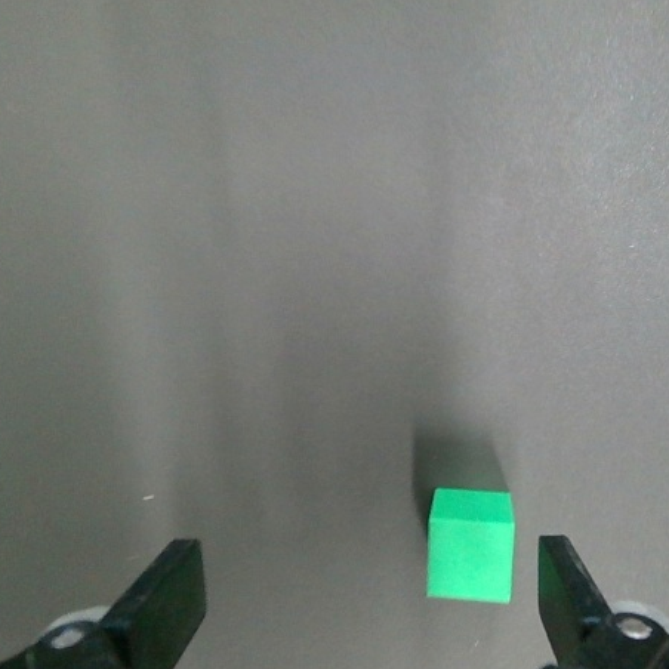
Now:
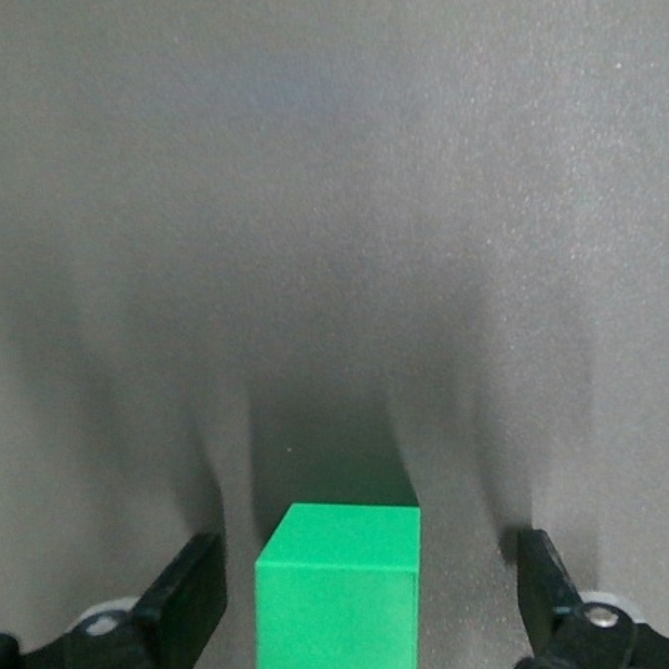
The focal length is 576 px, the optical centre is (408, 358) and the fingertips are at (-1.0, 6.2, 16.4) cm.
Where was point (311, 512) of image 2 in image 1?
[449, 494]
